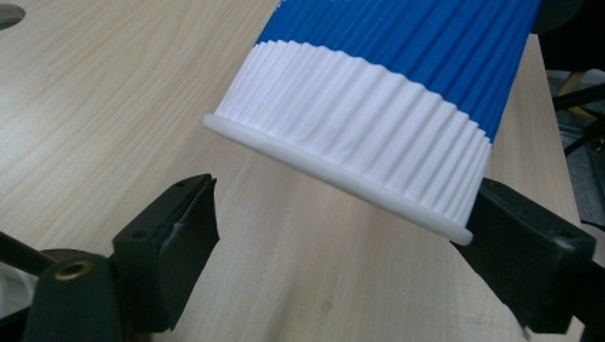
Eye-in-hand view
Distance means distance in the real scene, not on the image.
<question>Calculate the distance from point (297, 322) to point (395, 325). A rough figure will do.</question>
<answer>~52 mm</answer>
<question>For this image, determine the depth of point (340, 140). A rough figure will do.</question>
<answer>~54 mm</answer>
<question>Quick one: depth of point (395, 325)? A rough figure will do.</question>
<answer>~164 mm</answer>
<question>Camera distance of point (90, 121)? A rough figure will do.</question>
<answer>~228 mm</answer>
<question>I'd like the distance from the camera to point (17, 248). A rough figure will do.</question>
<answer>~90 mm</answer>
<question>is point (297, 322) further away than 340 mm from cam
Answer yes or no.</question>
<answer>no</answer>
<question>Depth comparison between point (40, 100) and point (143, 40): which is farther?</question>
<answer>point (143, 40)</answer>
